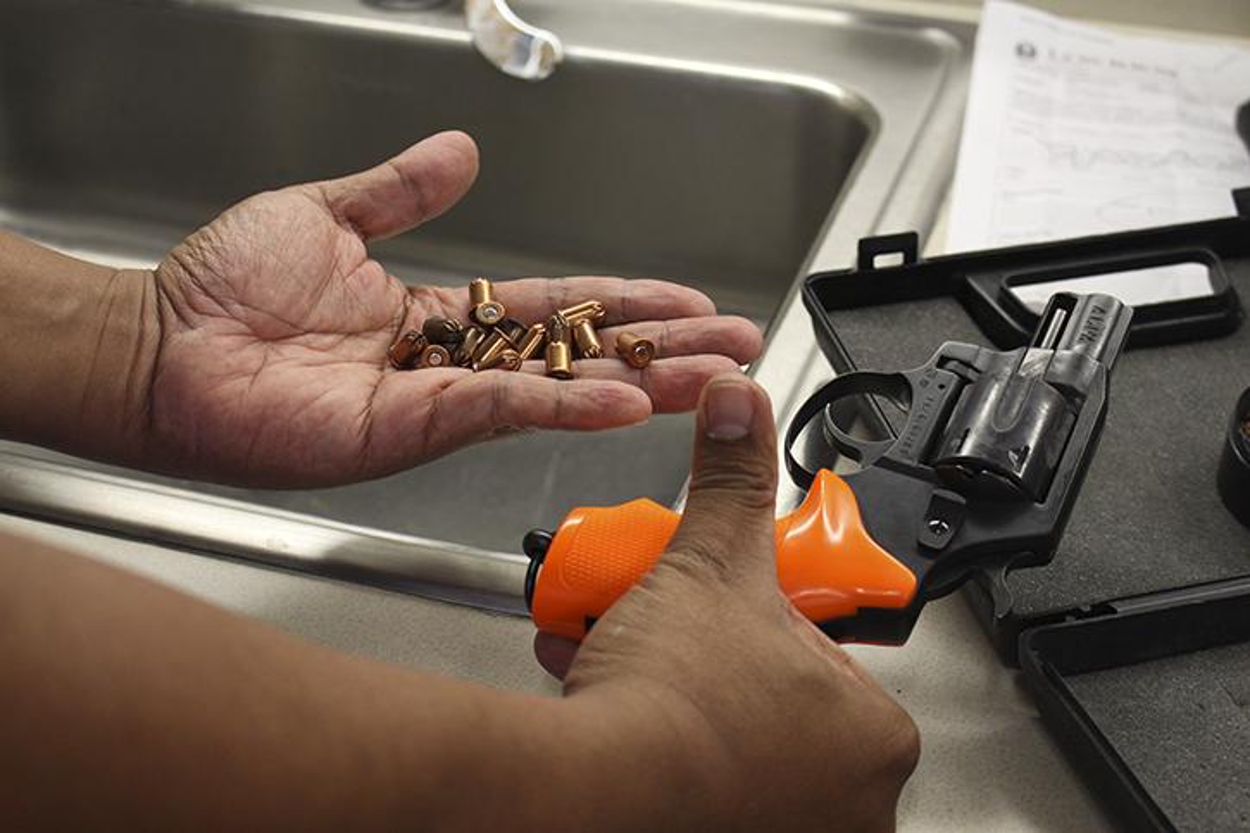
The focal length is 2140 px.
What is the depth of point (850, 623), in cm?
56.2
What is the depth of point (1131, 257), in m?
0.720
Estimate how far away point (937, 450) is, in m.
0.589
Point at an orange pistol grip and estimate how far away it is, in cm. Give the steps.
Position in the image: (647, 530)
Edge pixels: (543, 568), (902, 564)
Apparent span = sqrt((902 - 543)**2 + (568 - 564)**2) = 359 px
True span ~ 9.3 cm
Depth = focal length * true span / apparent span = 2140 * 9.3 / 359 = 55.4 cm
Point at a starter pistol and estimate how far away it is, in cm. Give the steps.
Position in the image: (897, 495)
Edge pixels: (540, 625), (1104, 402)
Apparent span = sqrt((1104 - 540)**2 + (625 - 402)**2) = 606 px
True span ~ 16.3 cm
Depth = focal length * true span / apparent span = 2140 * 16.3 / 606 = 57.6 cm
